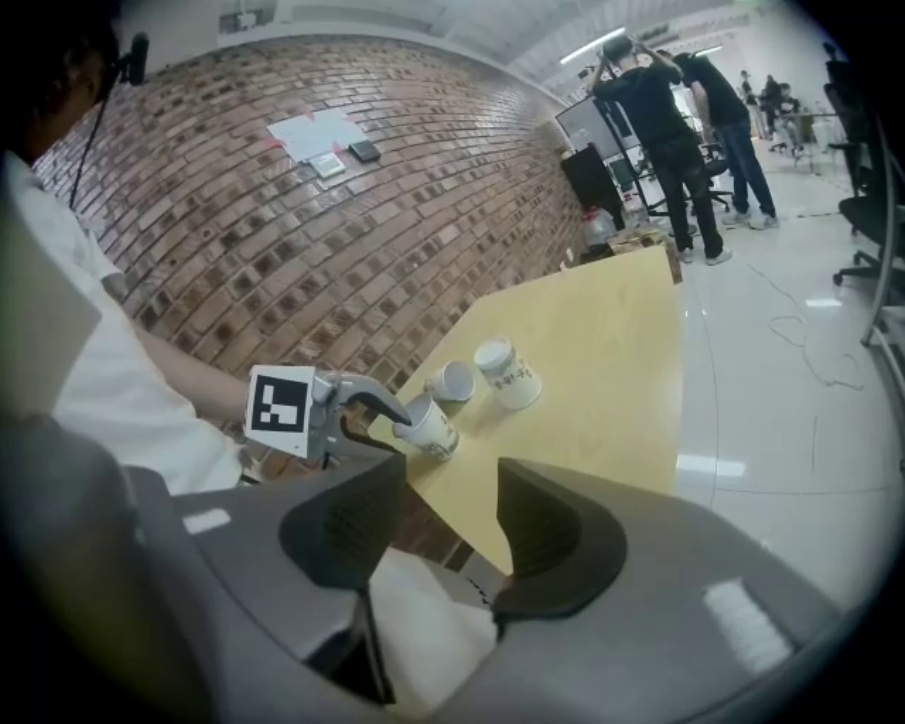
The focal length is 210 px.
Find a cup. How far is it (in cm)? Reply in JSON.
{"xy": [516, 385], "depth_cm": 27.8}
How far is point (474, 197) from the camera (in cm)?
85.7
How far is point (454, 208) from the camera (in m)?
0.78
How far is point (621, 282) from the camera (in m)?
0.34
